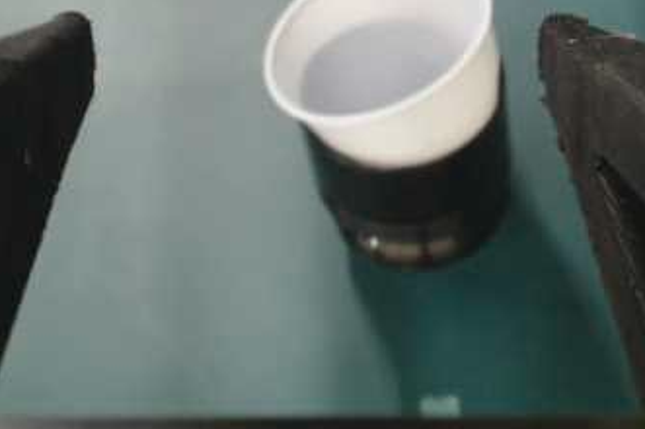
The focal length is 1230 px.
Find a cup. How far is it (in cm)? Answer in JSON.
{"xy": [384, 51], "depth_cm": 43.7}
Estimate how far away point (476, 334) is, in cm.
41.7
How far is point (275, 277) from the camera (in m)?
0.443
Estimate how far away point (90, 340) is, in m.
0.436
